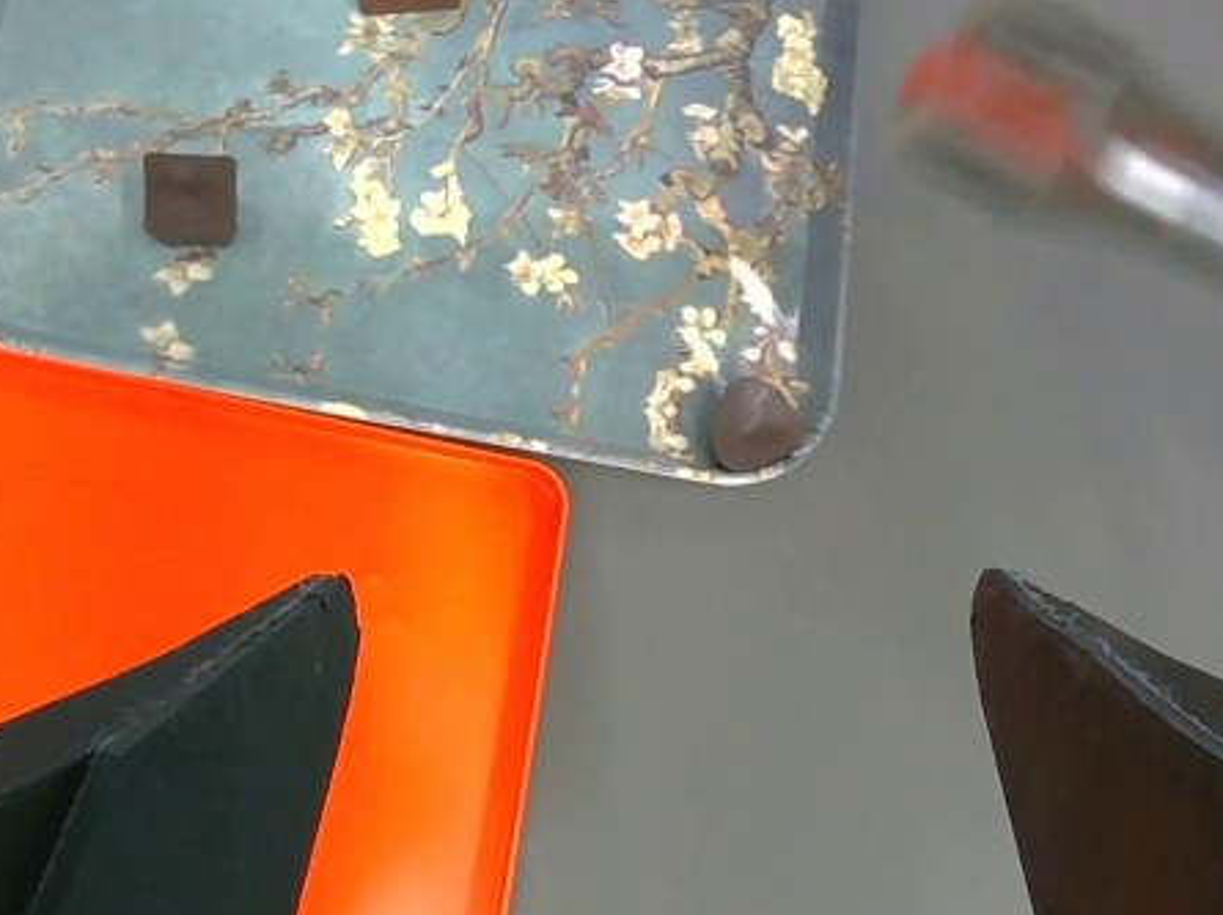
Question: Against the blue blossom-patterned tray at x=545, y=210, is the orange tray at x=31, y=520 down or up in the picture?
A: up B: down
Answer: B

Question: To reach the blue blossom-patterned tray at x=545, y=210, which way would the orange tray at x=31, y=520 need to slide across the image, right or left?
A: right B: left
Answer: A

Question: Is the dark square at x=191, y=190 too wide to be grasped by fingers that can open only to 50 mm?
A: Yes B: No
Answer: B

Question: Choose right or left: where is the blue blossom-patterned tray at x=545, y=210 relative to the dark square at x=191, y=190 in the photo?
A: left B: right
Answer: B

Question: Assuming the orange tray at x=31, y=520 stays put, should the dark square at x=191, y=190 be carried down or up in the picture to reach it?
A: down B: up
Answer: A

